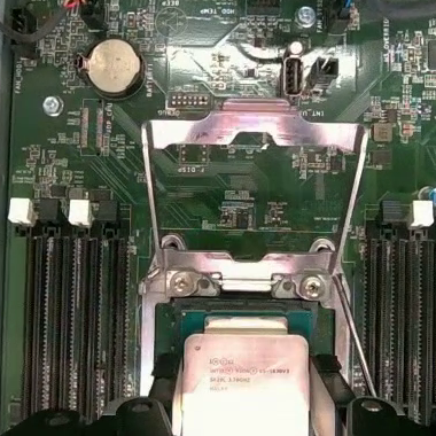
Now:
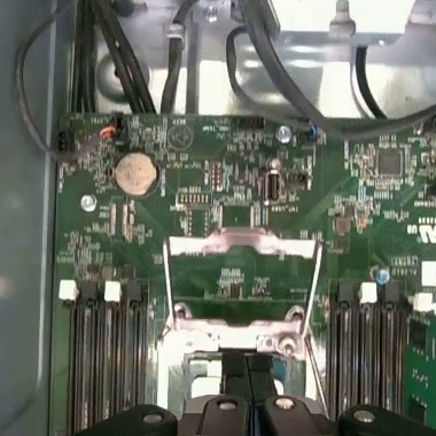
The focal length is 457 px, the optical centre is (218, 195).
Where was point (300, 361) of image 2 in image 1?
[328, 310]
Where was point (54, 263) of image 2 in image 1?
[8, 184]
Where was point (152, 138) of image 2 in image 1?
[135, 24]
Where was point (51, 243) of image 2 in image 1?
[4, 158]
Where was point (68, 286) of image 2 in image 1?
[20, 205]
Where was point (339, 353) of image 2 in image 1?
[379, 300]
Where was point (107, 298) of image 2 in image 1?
[72, 221]
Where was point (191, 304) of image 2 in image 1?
[184, 236]
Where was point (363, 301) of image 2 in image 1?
[414, 224]
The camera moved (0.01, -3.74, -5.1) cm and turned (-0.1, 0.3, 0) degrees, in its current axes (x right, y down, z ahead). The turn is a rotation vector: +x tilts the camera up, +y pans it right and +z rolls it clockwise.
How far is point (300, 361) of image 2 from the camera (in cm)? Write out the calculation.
In image 1: (328, 310)
Lens distortion: small
Without the rotation = (328, 310) rotated by (0.1, -0.3, 0) degrees = (325, 309)
Parallax in y = 309 − 361 = -52 px
Pixels from centre = 309 − 195 = 114 px
Depth = (focal length × move down − pixels from centre × move ahead) / parallax = (457 × (-3.74) − 114 × (-5.1)) / (-52) = (-1709.18 − (-581.4)) / (-52) = -1127.78 / (-52) = 21.7 cm
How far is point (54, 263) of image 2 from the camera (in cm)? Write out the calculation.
In image 1: (8, 184)
Lens distortion: small
Without the rotation = (8, 184) rotated by (0.1, -0.3, 0) degrees = (5, 183)
Parallax in y = 183 − 263 = -80 px
Pixels from centre = 183 − 195 = -12 px
Depth = (focal length × move down − pixels from centre × move ahead) / parallax = (457 × (-3.74) − (-12) × (-5.1)) / (-80) = (-1709.18 − 61.2) / (-80) = -1770.38 / (-80) = 22.1 cm
